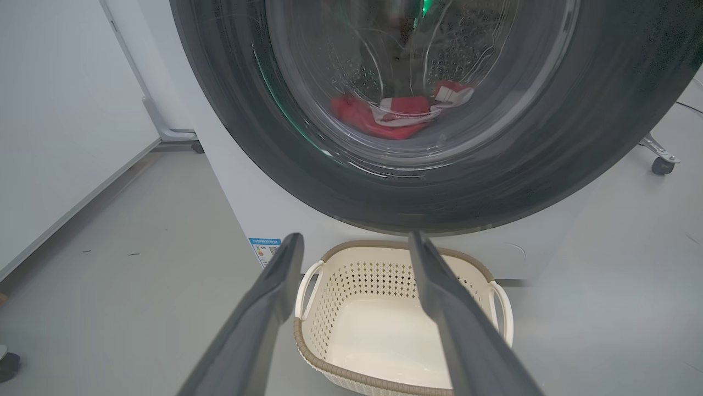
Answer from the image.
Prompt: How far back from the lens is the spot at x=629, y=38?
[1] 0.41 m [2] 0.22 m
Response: [2] 0.22 m

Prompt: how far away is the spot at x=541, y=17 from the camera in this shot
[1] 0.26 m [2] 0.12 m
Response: [1] 0.26 m

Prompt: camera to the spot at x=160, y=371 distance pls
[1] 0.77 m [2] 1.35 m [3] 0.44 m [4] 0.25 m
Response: [3] 0.44 m

